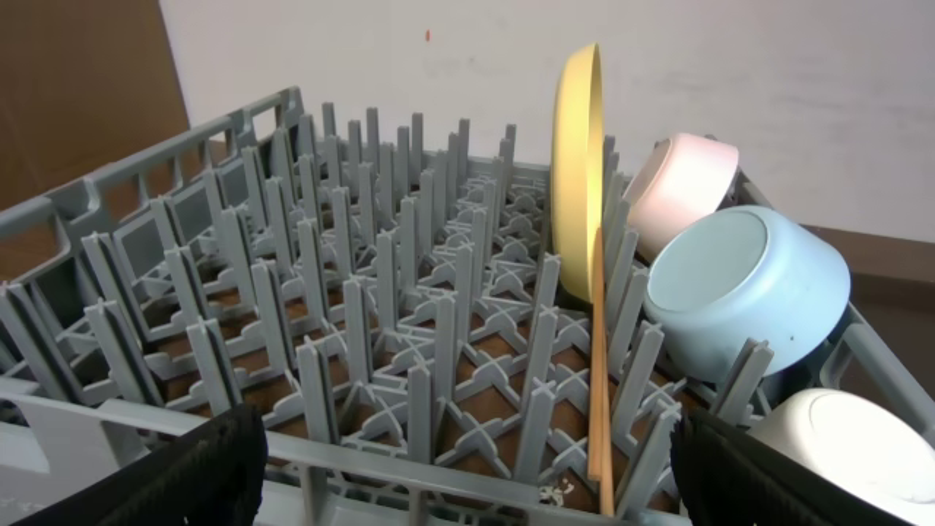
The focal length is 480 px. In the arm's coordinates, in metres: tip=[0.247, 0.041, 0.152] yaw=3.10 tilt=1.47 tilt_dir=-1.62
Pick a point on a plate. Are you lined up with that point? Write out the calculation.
Plate: at (574, 161)
Going straight down, the gripper lands: below the picture
Gap right in the picture ≈ 0.062 m
Gap up in the picture ≈ 0.204 m
Picture right, in the arm's axes = (cos(yaw), sin(yaw)) = (cos(3.10), sin(3.10)) = (-0.999, 0.042)
Picture up, in the arm's axes = (-sin(yaw), cos(yaw)) = (-0.042, -0.999)
Move = gap right · picture right + gap up · picture up = 0.062 · (-0.999, 0.042) + 0.204 · (-0.042, -0.999) = (-0.071, -0.201) m
Target = tip + move = (0.247, 0.041) + (-0.071, -0.201) = (0.176, -0.160) m
Length of the move = √((-0.071)² + (-0.201)²) = 0.213 m
Lined up (within 0.02 m)? 0.213 ≥ 0.02, so no
